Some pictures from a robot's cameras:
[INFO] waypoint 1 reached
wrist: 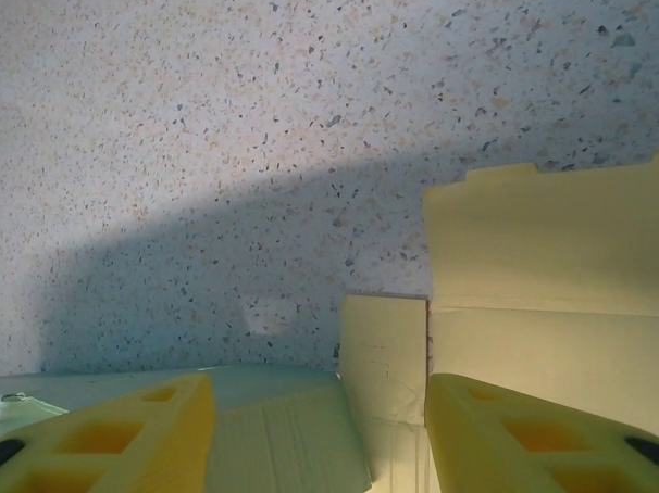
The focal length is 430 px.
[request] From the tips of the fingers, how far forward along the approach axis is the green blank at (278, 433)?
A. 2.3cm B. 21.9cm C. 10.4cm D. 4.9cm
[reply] A
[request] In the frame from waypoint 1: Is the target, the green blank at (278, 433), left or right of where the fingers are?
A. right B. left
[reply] B
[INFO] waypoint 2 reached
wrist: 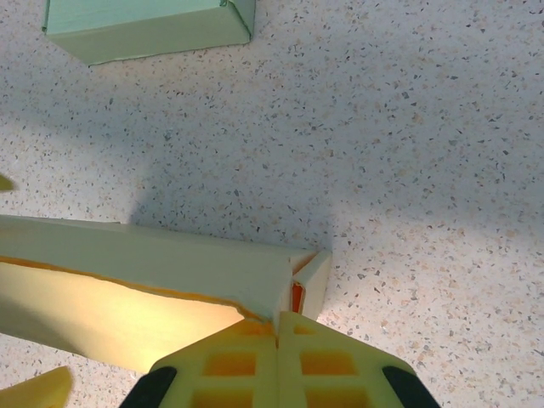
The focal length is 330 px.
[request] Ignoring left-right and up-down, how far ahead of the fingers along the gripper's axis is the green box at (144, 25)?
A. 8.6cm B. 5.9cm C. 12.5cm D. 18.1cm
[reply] D
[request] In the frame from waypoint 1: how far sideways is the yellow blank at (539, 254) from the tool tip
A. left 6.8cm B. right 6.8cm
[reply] B
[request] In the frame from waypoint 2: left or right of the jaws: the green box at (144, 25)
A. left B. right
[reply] A
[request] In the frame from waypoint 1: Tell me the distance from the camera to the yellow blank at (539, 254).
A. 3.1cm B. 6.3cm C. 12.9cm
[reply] C
